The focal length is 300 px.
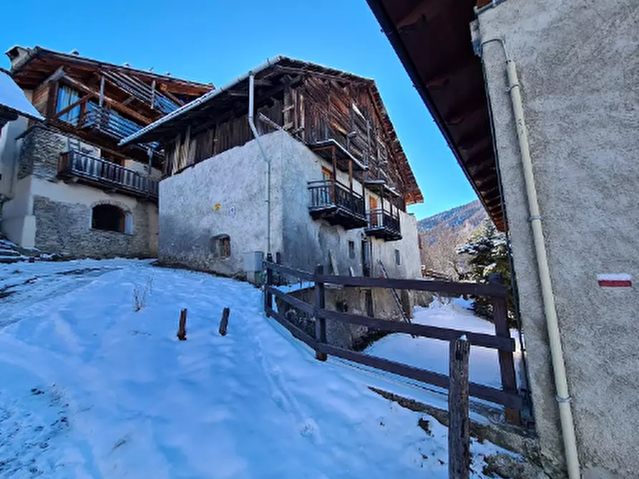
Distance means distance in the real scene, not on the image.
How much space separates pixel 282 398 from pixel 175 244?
37.8 feet

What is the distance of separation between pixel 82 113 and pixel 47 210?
17.6ft

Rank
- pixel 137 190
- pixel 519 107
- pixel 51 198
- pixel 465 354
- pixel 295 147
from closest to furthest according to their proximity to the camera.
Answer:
pixel 465 354
pixel 519 107
pixel 295 147
pixel 51 198
pixel 137 190

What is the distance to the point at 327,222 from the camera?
12.4m

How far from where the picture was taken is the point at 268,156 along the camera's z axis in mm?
10367

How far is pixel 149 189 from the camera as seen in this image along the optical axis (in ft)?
52.8

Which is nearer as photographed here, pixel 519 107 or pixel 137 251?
pixel 519 107

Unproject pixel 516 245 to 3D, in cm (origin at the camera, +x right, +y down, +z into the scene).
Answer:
(160, 5, 246)

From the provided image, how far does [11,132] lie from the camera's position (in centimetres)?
1352

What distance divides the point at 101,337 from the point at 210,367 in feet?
5.90

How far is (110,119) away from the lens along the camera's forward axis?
50.1ft

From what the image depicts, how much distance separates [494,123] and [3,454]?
4.62 m

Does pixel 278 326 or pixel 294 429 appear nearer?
pixel 294 429

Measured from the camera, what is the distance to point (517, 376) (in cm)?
444

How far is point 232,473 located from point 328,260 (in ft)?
32.5

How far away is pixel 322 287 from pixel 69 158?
565 inches

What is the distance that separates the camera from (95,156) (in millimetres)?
14641

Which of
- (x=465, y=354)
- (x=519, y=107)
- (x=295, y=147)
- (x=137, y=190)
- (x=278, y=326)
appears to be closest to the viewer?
(x=465, y=354)

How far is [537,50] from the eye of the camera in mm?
2561

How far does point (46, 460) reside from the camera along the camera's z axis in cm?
217

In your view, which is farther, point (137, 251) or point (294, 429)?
point (137, 251)

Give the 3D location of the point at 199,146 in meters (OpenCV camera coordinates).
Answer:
(-5.26, -4.06, 13.30)

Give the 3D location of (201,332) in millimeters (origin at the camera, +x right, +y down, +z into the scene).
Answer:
(-1855, 1456, 4773)
